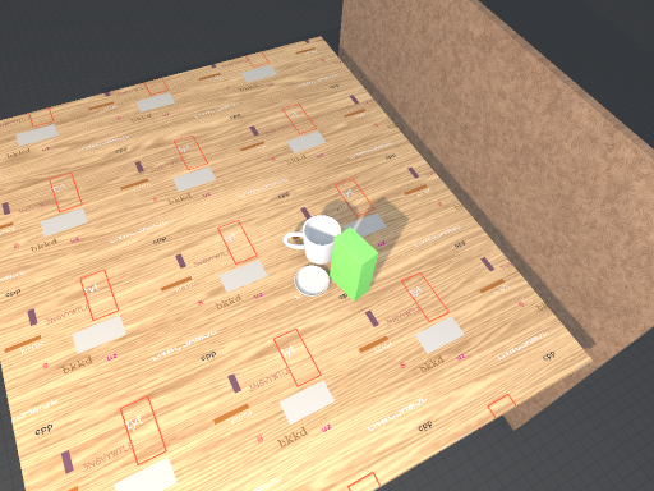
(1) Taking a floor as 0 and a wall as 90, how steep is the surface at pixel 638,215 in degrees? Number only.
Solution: 90
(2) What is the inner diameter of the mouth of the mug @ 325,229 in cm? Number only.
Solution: 7.4
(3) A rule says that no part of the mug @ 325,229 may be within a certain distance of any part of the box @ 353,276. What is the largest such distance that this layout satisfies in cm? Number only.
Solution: 2.2
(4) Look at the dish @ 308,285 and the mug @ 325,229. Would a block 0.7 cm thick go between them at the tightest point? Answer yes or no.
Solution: Yes
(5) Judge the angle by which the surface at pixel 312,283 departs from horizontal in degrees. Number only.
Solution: 0
